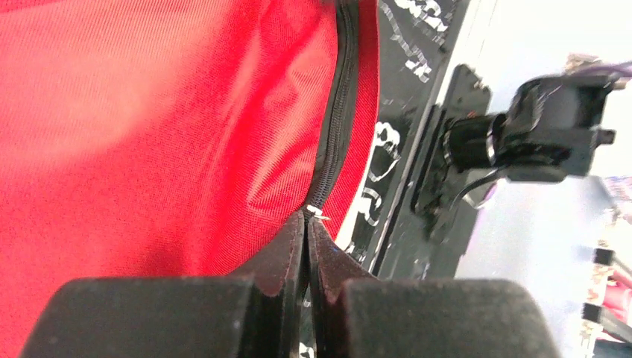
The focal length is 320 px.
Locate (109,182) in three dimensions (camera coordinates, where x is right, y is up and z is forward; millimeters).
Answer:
(-119, 0, 190)

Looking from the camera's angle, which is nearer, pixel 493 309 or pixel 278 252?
pixel 493 309

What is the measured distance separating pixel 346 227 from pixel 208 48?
197 mm

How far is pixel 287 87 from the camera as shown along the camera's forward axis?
19.5 centimetres

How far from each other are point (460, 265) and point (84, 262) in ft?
1.289

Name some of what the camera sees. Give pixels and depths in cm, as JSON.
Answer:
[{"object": "zip", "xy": [339, 112], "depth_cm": 17.6}]

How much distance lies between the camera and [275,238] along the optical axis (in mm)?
108

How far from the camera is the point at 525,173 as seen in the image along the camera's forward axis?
0.938 ft

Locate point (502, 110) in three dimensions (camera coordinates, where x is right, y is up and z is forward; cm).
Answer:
(26.9, 10.1, 44.6)

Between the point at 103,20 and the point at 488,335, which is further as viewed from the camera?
the point at 103,20

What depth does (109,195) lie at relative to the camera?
7.47 inches

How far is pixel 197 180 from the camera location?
0.669ft

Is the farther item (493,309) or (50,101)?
(50,101)

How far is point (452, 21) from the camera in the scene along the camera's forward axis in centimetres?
39.3

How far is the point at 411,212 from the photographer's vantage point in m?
0.360

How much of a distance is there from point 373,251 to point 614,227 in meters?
0.642

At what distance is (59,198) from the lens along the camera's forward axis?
0.180 meters

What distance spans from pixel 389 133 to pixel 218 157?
0.200m
